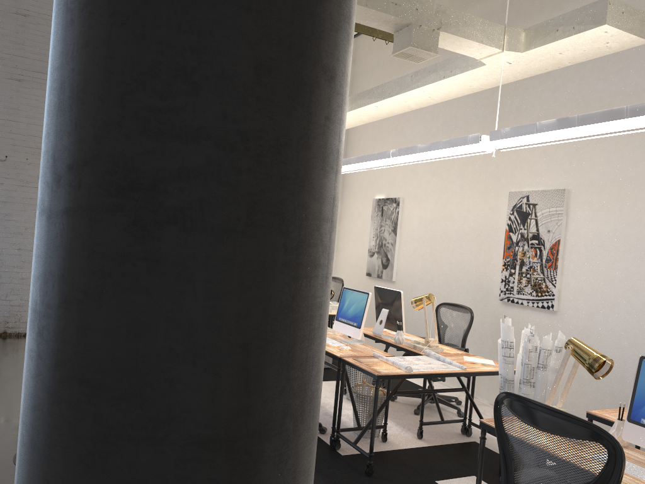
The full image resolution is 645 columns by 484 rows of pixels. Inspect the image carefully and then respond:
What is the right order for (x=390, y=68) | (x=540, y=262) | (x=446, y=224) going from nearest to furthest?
(x=540, y=262) < (x=446, y=224) < (x=390, y=68)

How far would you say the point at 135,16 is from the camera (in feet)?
2.56

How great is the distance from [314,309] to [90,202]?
1.26 feet

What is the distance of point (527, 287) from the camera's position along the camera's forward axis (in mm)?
5717

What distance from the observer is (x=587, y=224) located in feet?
17.1

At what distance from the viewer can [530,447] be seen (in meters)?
2.16

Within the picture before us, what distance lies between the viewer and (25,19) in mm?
7271

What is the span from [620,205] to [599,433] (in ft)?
11.7

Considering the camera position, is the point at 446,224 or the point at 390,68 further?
the point at 390,68

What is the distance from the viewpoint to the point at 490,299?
623 cm

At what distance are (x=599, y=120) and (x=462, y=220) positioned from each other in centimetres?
351

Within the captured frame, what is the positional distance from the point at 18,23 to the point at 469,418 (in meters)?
7.23

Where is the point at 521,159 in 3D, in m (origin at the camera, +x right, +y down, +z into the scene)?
(2.13, -0.97, 5.97)

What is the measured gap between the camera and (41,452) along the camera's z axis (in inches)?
32.8

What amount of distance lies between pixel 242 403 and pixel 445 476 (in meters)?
3.65

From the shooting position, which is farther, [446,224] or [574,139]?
[446,224]

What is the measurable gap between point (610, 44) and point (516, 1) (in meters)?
2.86

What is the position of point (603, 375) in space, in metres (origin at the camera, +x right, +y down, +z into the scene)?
(1.41, 0.63, 2.81)

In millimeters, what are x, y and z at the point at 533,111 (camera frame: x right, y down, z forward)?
(2218, -1467, 5880)

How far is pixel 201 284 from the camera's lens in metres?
0.79

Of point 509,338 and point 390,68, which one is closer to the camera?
point 509,338

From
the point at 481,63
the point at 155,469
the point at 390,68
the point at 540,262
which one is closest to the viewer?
the point at 155,469

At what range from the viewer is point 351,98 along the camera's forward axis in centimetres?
629
